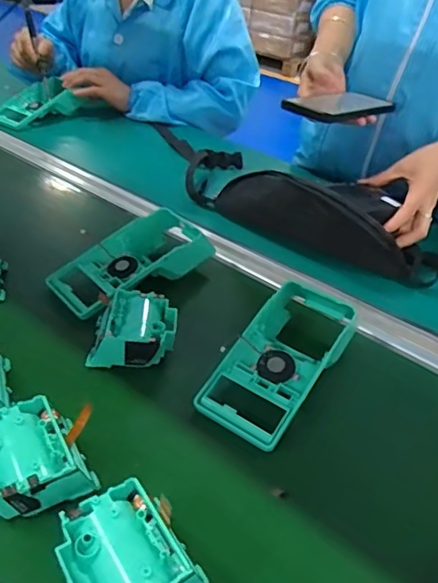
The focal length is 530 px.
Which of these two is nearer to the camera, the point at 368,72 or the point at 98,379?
the point at 98,379

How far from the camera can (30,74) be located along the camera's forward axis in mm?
1033

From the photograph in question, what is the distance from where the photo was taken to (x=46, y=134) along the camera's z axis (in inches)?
39.76

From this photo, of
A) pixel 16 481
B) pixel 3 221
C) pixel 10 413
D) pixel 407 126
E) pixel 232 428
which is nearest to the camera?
pixel 16 481

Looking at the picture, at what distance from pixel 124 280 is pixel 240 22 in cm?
73.7

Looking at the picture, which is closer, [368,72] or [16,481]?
[16,481]

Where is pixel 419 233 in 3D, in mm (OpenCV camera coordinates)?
(248, -71, 658)

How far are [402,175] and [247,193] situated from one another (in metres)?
0.200

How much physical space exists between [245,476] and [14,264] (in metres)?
0.718

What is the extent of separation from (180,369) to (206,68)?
0.756 meters

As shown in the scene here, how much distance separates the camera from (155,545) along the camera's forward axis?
32.8 cm

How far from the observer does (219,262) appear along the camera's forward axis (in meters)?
0.644

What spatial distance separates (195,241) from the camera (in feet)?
1.992

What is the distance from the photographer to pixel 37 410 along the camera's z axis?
0.409m

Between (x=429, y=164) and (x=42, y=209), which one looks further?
(x=42, y=209)

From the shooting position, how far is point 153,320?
0.505 m

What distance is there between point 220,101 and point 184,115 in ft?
0.300

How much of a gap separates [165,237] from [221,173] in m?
0.269

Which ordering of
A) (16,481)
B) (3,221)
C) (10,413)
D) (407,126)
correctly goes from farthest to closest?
1. (3,221)
2. (407,126)
3. (10,413)
4. (16,481)

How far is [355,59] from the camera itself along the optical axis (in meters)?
0.789

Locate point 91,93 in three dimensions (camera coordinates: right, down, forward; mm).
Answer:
(-253, -392, 1034)

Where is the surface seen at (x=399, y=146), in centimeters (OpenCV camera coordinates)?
(26.0, -21.0, 76.5)

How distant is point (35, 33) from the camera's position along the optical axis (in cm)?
100.8
